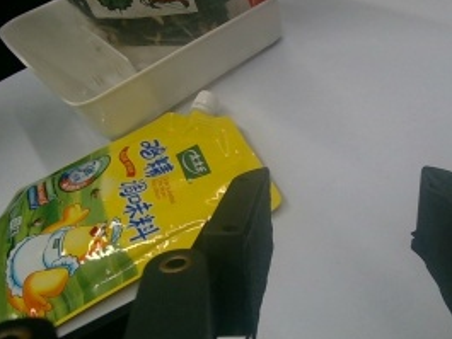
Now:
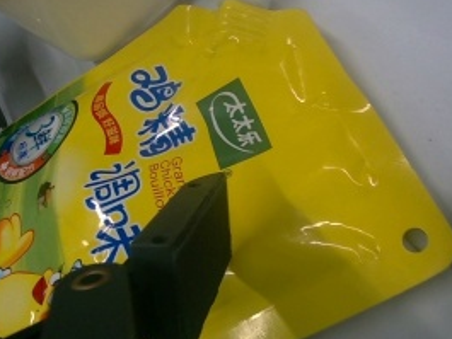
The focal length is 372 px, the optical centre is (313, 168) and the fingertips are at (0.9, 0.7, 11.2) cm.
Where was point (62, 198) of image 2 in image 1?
[105, 193]
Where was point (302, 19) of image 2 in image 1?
[229, 121]
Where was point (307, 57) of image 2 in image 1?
[230, 136]
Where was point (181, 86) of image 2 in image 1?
[167, 148]
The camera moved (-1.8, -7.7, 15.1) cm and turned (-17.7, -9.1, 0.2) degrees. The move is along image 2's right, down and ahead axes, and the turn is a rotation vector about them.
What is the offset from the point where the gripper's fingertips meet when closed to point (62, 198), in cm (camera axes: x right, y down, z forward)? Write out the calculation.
In image 1: (105, 193)
Lens distortion: small
Corrected for the turn = (105, 193) rotated by (17.7, 9.1, -0.2) degrees = (173, 79)
Disparity in y = 79 - 198 = -119 px
Pixels from centre = 79 - 168 = -89 px
Depth = (focal length * move down - pixels from centre * move ahead) / disparity = (372 * (-7.7) - (-89) * 15.1) / (-119) = (-2864.4 - (-1343.9)) / (-119) = -1520.5 / (-119) = 12.8 cm
Right of the camera = (x - centre x) * depth / focal length = (62 - 313) * 12.8 / 372 = -8.6 cm
Down from the camera = (y - centre y) * depth / focal length = (198 - 168) * 12.8 / 372 = 1.0 cm
From the fingertips = (right, down, depth) - fingertips = (-8.6, 1.0, 12.8) - (0.9, 0.7, 11.2) = (-9.5, 0.3, 1.6) cm
If I closed now, would that point be between the fingertips? no
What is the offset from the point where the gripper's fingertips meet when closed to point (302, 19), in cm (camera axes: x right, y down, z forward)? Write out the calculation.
In image 1: (229, 121)
Lens distortion: small
Corrected for the turn = (229, 121) rotated by (17.7, 9.1, -0.2) degrees = (285, -2)
Disparity in y = -2 - 19 = -21 px
Pixels from centre = -2 - 168 = -170 px
Depth = (focal length * move down - pixels from centre * move ahead) / disparity = (372 * (-7.7) - (-170) * 15.1) / (-21) = (-2864.4 - (-2567)) / (-21) = -297.4 / (-21) = 14.2 cm
Right of the camera = (x - centre x) * depth / focal length = (302 - 313) * 14.2 / 372 = -0.4 cm
Down from the camera = (y - centre y) * depth / focal length = (19 - 168) * 14.2 / 372 = -5.7 cm
From the fingertips = (right, down, depth) - fingertips = (-0.4, -5.7, 14.2) - (0.9, 0.7, 11.2) = (-1.3, -6.4, 3.0) cm
If I closed now, would that point be between the fingertips? no
